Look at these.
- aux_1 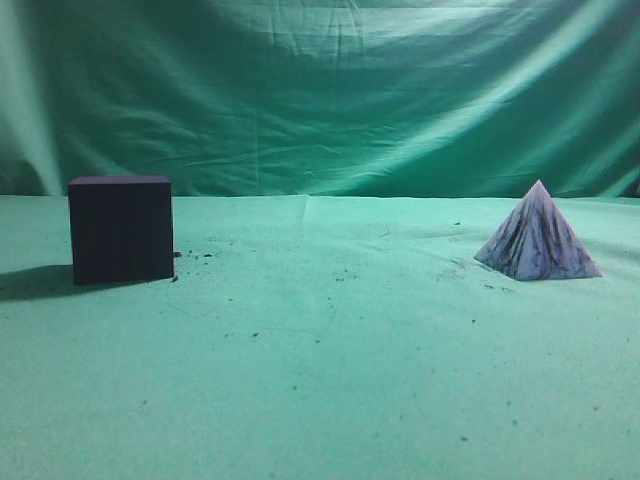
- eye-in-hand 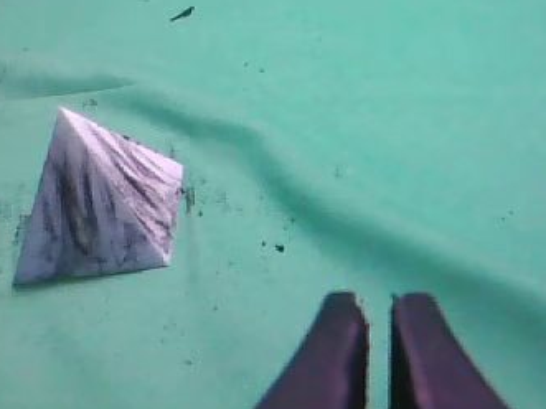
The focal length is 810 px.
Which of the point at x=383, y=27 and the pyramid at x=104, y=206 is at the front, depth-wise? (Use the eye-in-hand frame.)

pyramid at x=104, y=206

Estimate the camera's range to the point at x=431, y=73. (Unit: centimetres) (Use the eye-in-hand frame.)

40.4

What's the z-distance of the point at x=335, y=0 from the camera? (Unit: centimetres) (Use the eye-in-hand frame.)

47.1

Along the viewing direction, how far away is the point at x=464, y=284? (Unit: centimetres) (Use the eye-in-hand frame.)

30.0

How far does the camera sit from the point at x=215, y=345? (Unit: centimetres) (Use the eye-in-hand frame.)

29.9

